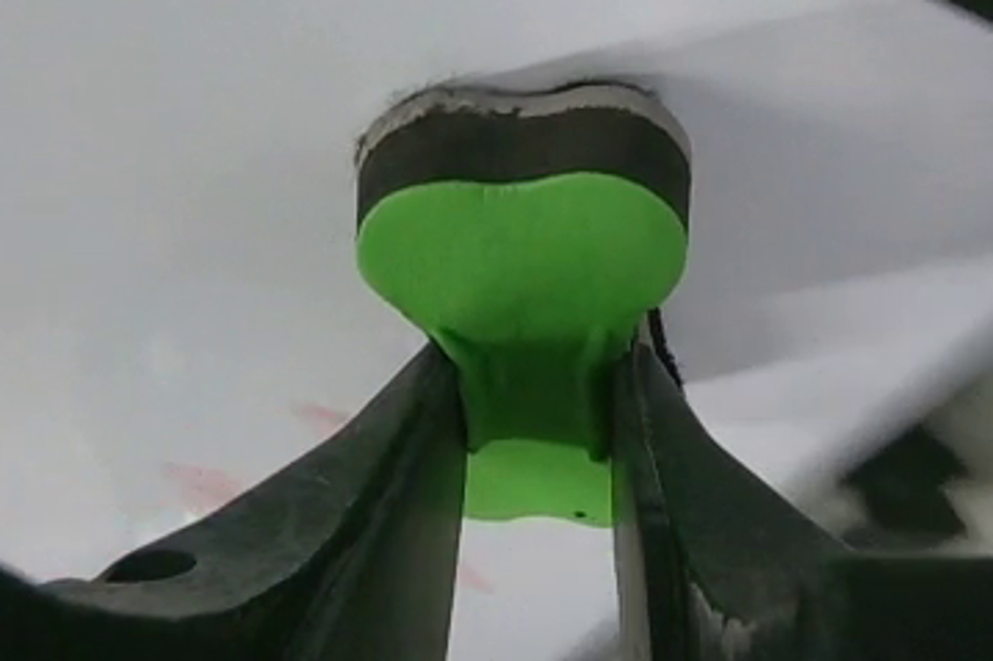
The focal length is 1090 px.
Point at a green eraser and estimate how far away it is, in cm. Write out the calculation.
Position in the image: (521, 214)
Edge pixels: (383, 297), (657, 305)
Size in the image = √((657 − 383)² + (305 − 297)²) = 274 px
Actual size ≈ 3.0 cm
Depth = focal length × actual size / size in the image = 1090 × 3.0 / 274 = 11.9 cm
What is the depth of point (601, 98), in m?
0.117
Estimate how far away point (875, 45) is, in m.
0.121
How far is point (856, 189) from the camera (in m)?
0.137
